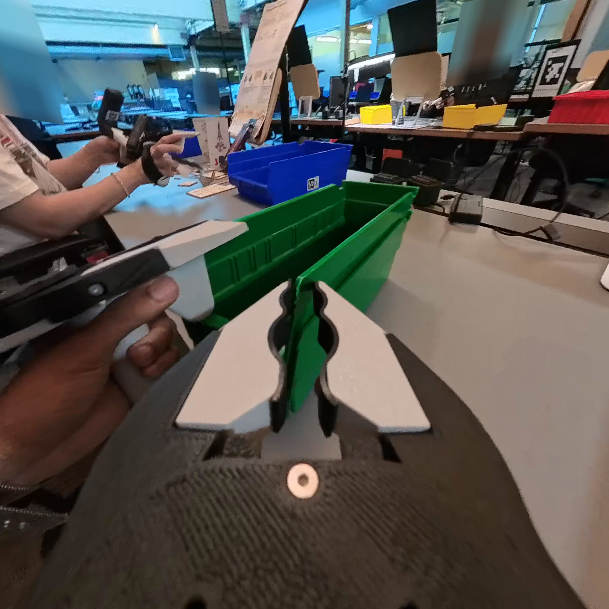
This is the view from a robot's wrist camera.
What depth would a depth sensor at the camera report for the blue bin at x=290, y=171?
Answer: 62.1 cm.
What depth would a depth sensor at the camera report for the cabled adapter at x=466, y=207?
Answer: 54.7 cm.
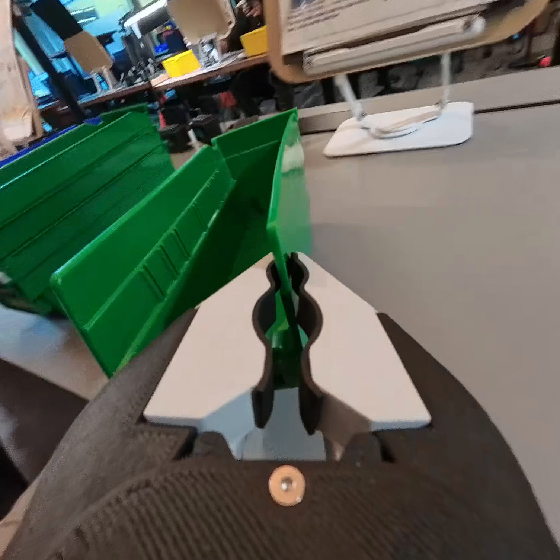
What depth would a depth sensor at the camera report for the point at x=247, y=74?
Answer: 192.9 cm.
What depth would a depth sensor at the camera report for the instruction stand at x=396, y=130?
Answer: 49.2 cm.
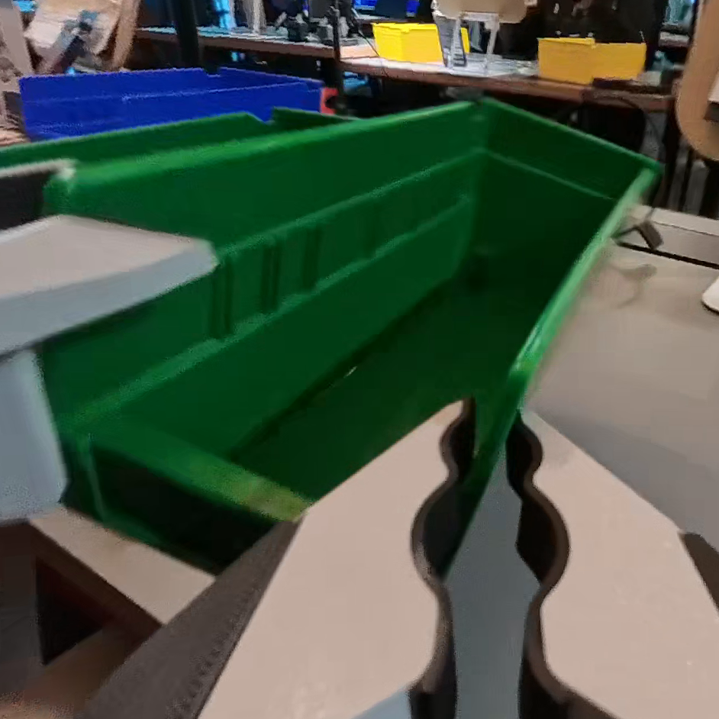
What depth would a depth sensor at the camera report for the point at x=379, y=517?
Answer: 9.5 cm.
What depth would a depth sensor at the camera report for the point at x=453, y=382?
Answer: 27.7 cm.
